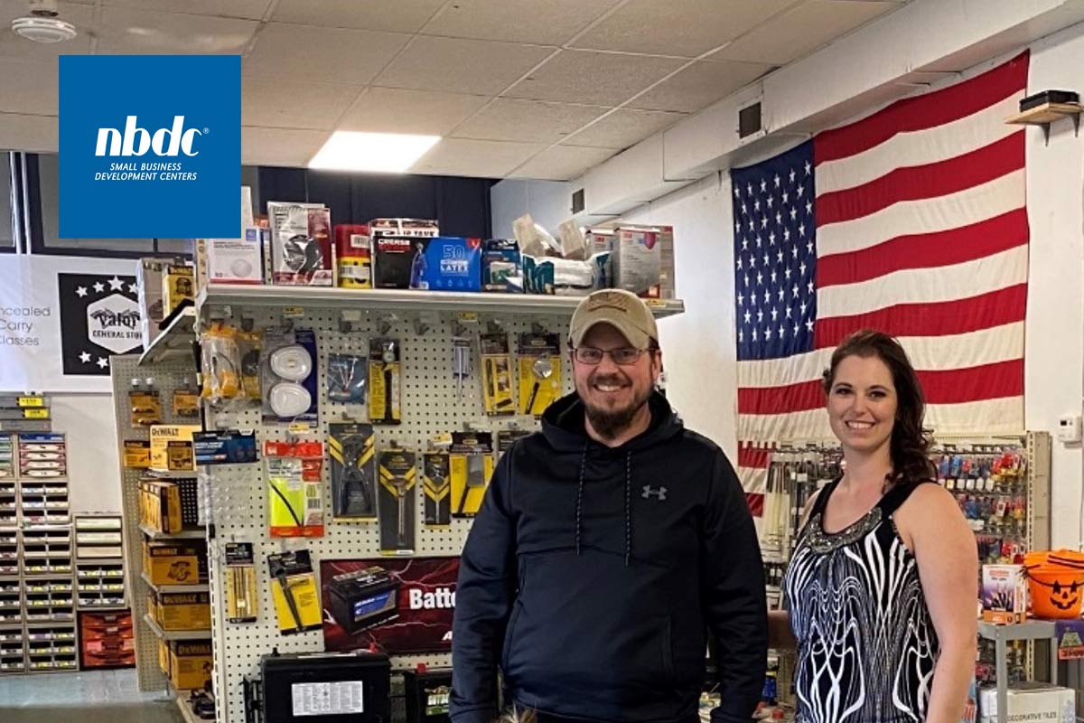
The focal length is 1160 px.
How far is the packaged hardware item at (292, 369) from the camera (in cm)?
341.4
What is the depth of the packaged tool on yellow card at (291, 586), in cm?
339.1
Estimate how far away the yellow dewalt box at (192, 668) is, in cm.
647.7
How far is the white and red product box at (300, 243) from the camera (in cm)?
333.4
